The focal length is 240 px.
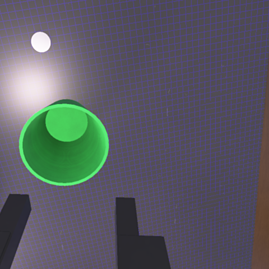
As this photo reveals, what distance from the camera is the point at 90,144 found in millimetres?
290

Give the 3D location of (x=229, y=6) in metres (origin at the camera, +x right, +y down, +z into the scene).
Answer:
(0.121, -0.166, 0.321)

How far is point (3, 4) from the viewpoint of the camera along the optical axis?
25.3cm

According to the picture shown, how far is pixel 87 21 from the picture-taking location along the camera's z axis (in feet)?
0.93

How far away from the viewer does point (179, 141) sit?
37.1 centimetres

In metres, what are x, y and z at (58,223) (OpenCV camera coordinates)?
(-0.124, 0.143, 0.367)

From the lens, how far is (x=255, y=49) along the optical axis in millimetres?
350

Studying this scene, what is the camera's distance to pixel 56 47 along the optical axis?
0.926 feet

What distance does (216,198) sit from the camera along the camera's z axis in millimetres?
428

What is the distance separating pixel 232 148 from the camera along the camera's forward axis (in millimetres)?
399

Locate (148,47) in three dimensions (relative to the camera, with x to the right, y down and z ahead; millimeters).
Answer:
(18, -113, 312)

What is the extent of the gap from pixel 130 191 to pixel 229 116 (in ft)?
0.63

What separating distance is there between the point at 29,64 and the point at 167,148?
229 millimetres

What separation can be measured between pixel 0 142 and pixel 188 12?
30.1 centimetres

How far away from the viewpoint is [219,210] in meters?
0.44
